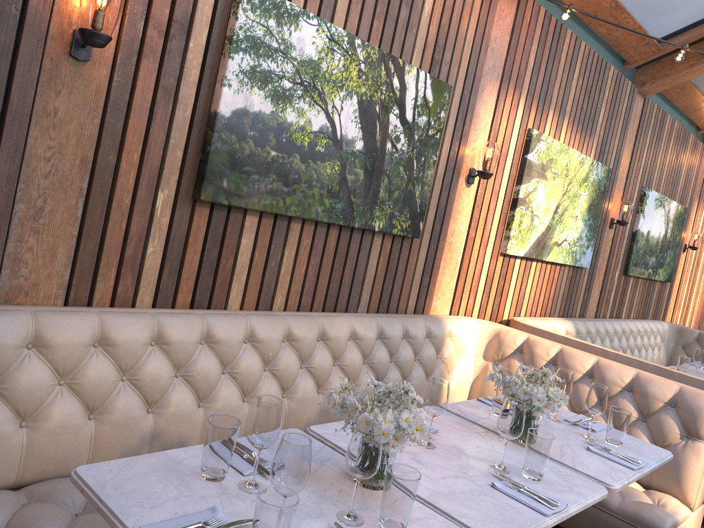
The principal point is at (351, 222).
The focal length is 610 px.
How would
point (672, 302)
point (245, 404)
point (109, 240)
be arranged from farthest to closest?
1. point (672, 302)
2. point (245, 404)
3. point (109, 240)

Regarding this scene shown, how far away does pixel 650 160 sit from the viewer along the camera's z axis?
6.76 meters

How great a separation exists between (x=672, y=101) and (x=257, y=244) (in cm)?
583

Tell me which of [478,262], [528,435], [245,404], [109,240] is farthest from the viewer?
[478,262]

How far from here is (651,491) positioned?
128 inches

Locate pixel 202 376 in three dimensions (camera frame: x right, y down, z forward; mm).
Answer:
(-642, 659, 2614)

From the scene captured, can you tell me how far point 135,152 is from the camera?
2509 millimetres

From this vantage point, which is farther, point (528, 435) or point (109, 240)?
point (109, 240)

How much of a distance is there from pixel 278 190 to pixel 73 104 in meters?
1.02

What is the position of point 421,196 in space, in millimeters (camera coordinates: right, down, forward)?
(434, -163, 3822)

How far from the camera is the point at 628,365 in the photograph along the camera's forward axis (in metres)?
4.13

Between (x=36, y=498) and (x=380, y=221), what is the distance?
2.18 m

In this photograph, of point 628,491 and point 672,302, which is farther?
point 672,302

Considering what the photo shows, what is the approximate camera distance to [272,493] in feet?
4.40

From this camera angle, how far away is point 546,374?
261 centimetres

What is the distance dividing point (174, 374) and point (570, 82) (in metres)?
4.06

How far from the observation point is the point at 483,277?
465 centimetres

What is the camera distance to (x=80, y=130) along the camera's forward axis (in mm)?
2354

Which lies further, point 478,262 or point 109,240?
point 478,262

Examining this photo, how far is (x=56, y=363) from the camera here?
7.19 ft

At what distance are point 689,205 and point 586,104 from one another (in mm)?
3705

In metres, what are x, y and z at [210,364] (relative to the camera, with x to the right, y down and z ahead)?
(-0.62, 0.62, 2.65)

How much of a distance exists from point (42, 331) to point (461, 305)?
9.91ft
